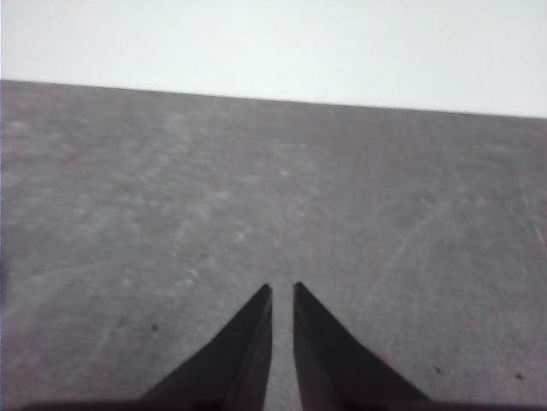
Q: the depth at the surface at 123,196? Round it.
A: 42 cm
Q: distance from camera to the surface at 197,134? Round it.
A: 57 cm
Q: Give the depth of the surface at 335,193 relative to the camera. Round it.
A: 44 cm
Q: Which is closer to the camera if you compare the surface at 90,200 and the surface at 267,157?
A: The surface at 90,200
